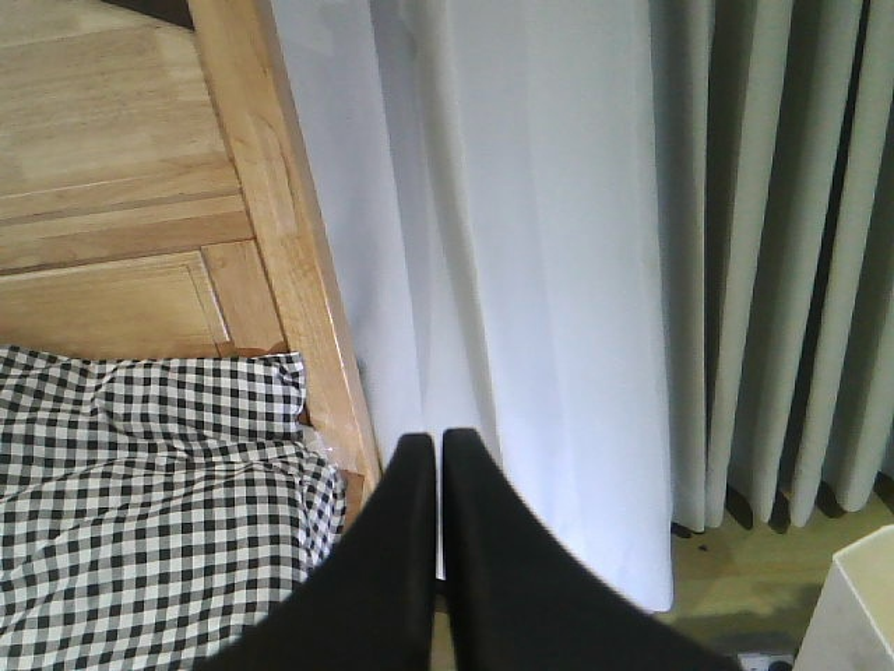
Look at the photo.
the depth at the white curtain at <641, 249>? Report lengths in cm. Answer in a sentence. I'd say 85.0 cm.
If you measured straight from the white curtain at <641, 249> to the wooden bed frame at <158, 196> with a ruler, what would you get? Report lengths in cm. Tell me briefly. Somewhere around 56.0 cm.
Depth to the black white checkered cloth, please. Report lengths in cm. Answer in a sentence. That's 67.8 cm.
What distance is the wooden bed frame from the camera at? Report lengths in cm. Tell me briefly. About 73.9 cm from the camera.
